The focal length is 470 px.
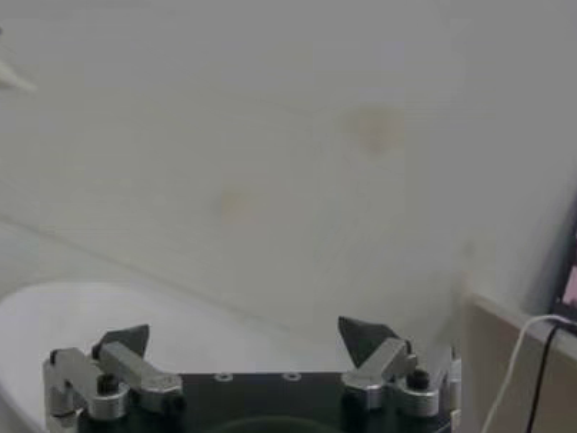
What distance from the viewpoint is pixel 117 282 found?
22.63 inches

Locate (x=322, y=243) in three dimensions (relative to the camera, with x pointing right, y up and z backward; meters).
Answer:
(0.046, -0.040, -0.707)

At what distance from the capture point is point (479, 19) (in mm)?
718

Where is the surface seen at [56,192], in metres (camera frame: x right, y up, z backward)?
(-0.328, 0.034, -0.627)

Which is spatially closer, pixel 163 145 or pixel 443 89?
pixel 163 145

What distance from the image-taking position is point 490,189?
748mm

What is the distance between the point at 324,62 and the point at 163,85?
230 millimetres

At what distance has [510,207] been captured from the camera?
75.7 cm

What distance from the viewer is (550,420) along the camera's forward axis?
56.0 cm

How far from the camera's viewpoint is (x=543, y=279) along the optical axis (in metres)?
0.778

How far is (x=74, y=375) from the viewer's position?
153mm

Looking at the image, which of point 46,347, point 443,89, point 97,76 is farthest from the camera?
point 443,89

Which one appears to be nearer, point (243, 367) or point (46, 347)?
point (46, 347)

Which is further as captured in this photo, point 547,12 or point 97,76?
point 547,12

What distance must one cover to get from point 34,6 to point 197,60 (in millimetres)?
240

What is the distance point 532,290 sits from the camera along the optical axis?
2.554 feet

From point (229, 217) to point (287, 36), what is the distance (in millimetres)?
268

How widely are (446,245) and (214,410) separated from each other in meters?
0.650

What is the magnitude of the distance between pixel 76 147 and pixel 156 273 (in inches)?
8.29

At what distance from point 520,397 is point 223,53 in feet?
1.916

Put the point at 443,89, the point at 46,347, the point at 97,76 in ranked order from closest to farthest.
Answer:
the point at 46,347, the point at 97,76, the point at 443,89

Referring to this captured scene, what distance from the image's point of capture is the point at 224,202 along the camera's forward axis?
2.209 feet

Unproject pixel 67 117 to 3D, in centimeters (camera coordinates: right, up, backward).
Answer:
(-30.9, 13.8, -62.3)
